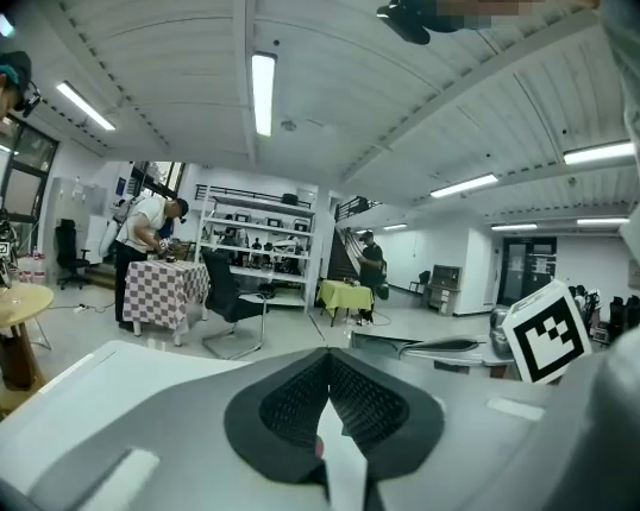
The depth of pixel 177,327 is 137.7 cm.
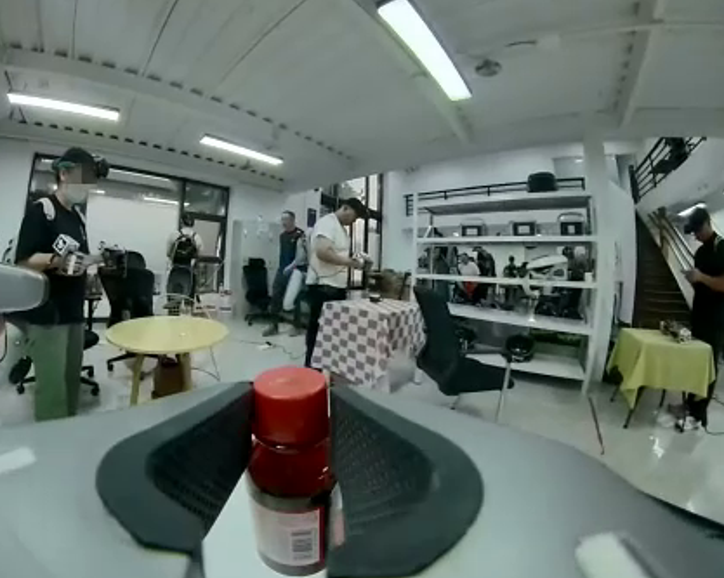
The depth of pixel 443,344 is 166.1 cm.
